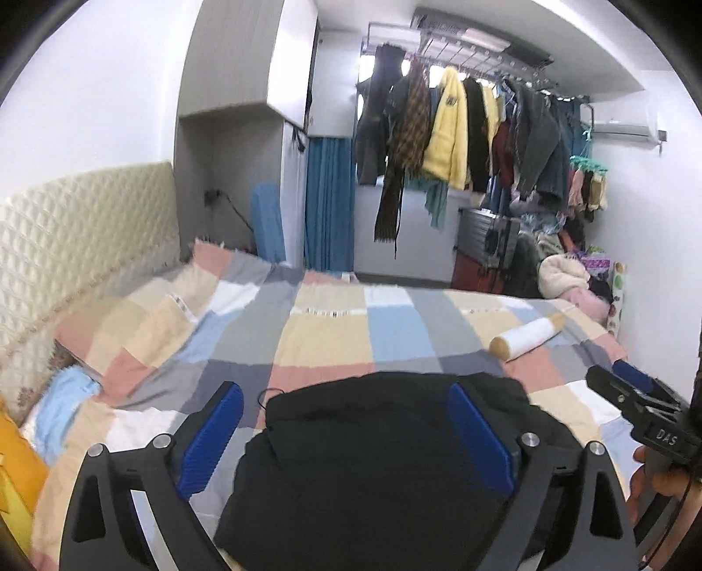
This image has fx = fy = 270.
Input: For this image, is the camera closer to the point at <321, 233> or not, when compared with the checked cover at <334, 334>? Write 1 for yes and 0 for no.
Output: 0
